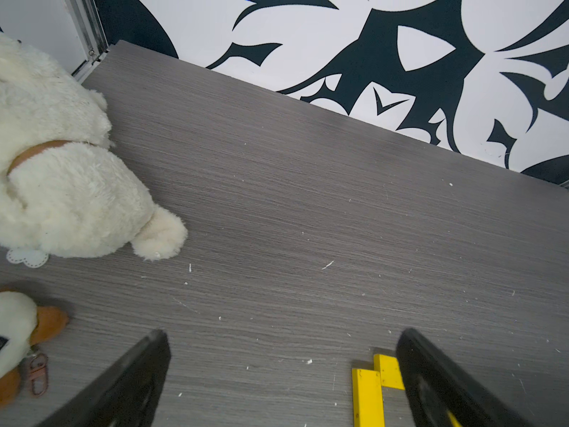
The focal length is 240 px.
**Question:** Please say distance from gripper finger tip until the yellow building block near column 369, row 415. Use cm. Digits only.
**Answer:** 24.8

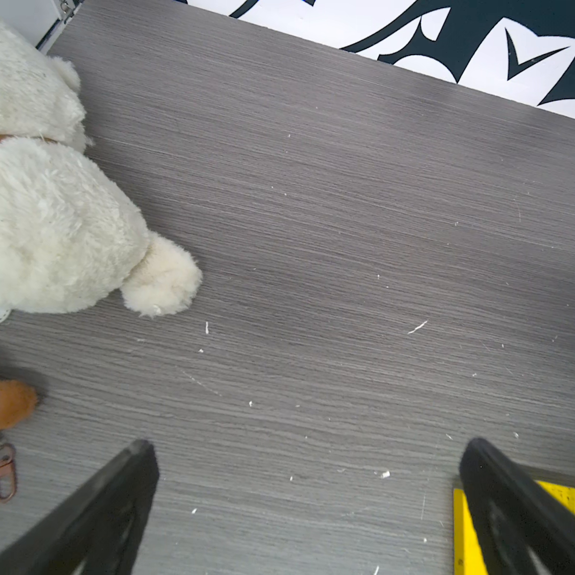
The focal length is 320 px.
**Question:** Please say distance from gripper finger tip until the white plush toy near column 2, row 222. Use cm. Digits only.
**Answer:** 20.0

